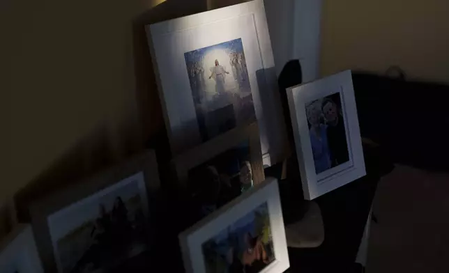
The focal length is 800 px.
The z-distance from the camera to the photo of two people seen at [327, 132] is 1.6 m.
